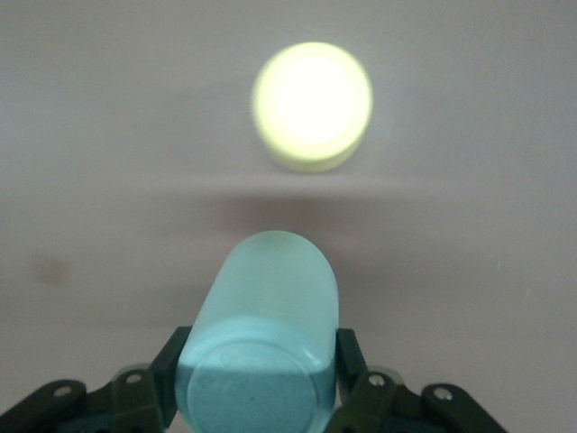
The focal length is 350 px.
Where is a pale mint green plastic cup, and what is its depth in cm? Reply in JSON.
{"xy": [255, 370], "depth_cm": 11.6}
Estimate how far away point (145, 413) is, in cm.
9.1
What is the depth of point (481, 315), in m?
0.264
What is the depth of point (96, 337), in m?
0.282
